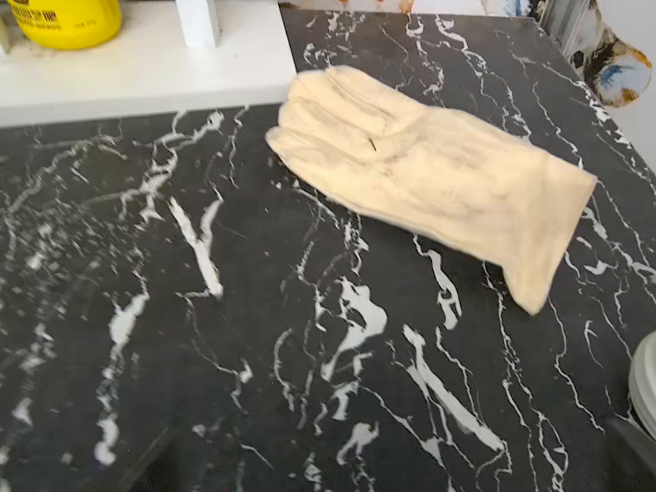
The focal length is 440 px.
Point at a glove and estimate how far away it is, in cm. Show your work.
Pixel: (430, 179)
Endpoints: (283, 104), (567, 246)
Size in the image = √((567 - 283)² + (246 - 104)²) = 318 px
Physical size ≈ 23.4 cm
Depth = focal length · physical size / size in the image = 440 · 23.4 / 318 = 32.4 cm
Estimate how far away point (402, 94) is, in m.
0.421
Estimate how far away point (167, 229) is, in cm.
27.9
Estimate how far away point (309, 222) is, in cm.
29.4
